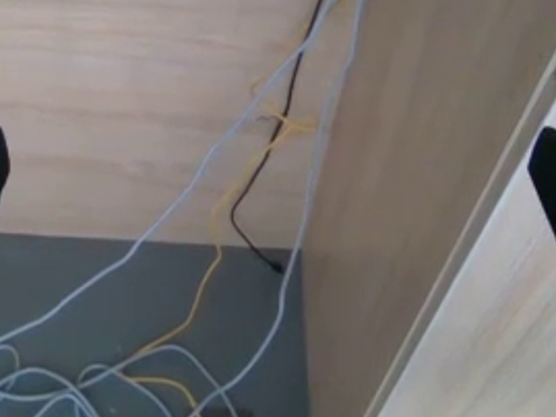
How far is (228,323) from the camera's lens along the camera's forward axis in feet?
3.78

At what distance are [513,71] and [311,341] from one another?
2.324ft

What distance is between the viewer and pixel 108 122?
3.387ft

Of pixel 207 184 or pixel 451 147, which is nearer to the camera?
pixel 451 147

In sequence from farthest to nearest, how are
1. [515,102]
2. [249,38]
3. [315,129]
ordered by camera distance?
1. [315,129]
2. [249,38]
3. [515,102]

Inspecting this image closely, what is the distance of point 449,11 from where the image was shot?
59.5cm

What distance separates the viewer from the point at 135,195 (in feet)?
3.77

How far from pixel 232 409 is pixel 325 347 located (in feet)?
0.62

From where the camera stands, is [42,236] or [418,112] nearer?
[418,112]

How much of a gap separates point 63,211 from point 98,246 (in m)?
0.09

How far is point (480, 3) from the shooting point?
53.1cm

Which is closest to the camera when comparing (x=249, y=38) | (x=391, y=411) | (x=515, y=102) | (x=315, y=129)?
(x=515, y=102)

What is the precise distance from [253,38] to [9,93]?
1.210ft

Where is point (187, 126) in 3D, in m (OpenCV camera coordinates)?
(-0.137, -0.121, 1.043)

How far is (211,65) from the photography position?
37.69 inches

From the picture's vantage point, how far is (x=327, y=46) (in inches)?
36.65

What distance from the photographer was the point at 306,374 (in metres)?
1.12

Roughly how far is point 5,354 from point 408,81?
768mm

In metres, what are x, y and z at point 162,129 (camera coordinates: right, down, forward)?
(-0.174, -0.118, 1.042)

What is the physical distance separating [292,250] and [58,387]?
454 millimetres

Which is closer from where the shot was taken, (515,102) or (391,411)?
(515,102)

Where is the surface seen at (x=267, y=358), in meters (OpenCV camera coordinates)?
(-0.017, 0.241, 1.126)

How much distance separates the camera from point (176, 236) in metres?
1.23
